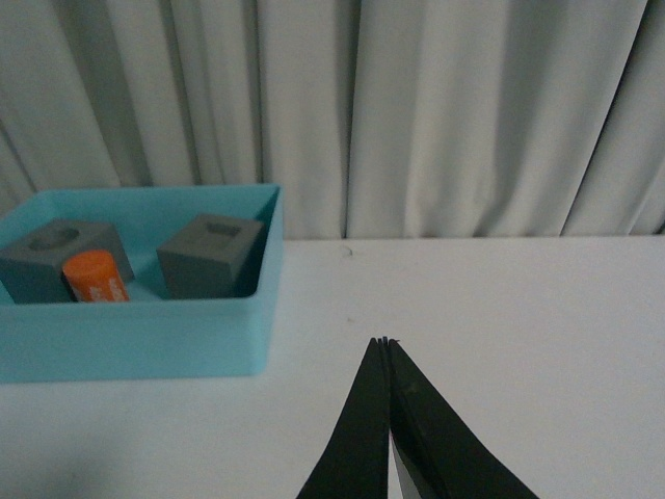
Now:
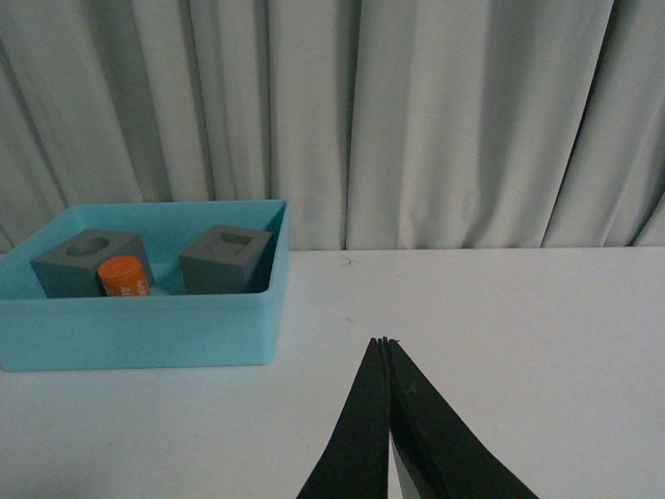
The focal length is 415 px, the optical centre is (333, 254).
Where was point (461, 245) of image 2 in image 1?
[474, 233]
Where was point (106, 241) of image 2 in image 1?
[75, 233]
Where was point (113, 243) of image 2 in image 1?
[83, 235]
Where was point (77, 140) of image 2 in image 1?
[40, 117]
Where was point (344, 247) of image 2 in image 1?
[344, 236]
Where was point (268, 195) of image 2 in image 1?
[260, 179]
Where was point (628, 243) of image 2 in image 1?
[656, 231]
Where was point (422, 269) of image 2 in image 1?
[431, 262]
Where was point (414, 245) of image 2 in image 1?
[421, 233]
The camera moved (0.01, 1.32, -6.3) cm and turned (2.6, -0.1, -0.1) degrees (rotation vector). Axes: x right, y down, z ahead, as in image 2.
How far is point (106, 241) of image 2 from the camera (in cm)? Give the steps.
Match in image 1: (75, 233)
Lens distortion: small
Corrected for the turn = (75, 233) rotated by (-2.6, 0.1, 0.1) degrees = (76, 251)
Parallax in x = 76 - 106 = -30 px
Pixels from centre = 76 - 333 = -257 px
Depth = (focal length × move right - pixels from centre × move ahead) / parallax = (415 × 0.01 - (-257) × (-6.3)) / (-30) = (4.15 - 1619.1) / (-30) = -1614.95 / (-30) = 53.8 cm
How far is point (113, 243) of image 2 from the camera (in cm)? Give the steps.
Match in image 1: (83, 235)
Lens distortion: small
Corrected for the turn = (83, 235) rotated by (-2.6, 0.1, 0.1) degrees = (84, 253)
Parallax in x = 84 - 113 = -29 px
Pixels from centre = 84 - 333 = -249 px
Depth = (focal length × move right - pixels from centre × move ahead) / parallax = (415 × 0.01 - (-249) × (-6.3)) / (-29) = (4.15 - 1568.7) / (-29) = -1564.55 / (-29) = 53.9 cm
